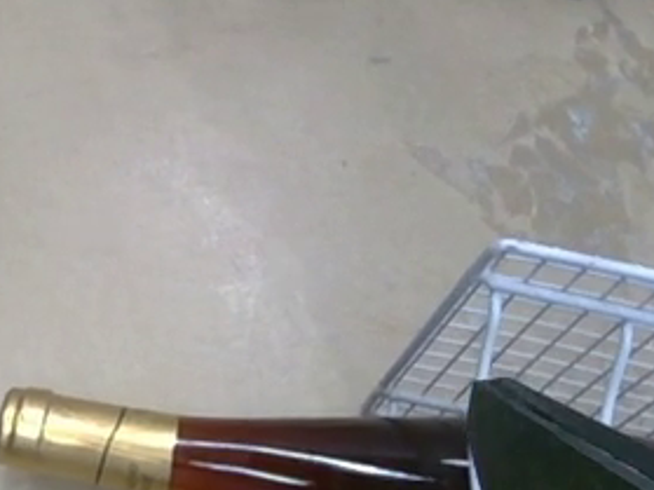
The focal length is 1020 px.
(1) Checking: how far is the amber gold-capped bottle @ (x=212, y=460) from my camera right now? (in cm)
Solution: Approx. 35.6 centimeters
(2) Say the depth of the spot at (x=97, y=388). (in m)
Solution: Approx. 0.411 meters
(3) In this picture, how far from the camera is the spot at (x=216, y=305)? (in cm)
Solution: Approx. 44.2 centimeters
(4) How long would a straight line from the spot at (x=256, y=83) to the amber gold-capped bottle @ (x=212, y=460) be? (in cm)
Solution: Approx. 21.4 centimeters
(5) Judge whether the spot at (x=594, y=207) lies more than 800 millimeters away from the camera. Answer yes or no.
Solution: No
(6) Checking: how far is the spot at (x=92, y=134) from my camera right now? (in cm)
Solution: Approx. 46.6 centimeters
